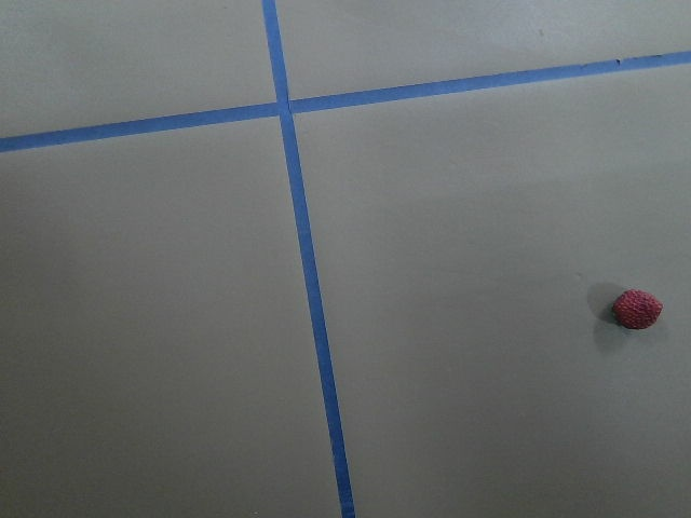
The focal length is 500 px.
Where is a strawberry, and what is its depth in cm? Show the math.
Pixel: (637, 310)
Edge pixels: (625, 326), (647, 293)
Size in pixels = sqrt((647 - 625)^2 + (326 - 293)^2) = 40 px
True size ≈ 3.0 cm
Depth = focal length * true size / size in pixels = 500 * 3.0 / 40 = 37.5 cm
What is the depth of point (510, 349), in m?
0.39
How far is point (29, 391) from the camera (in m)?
0.36
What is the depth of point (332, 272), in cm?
38.0
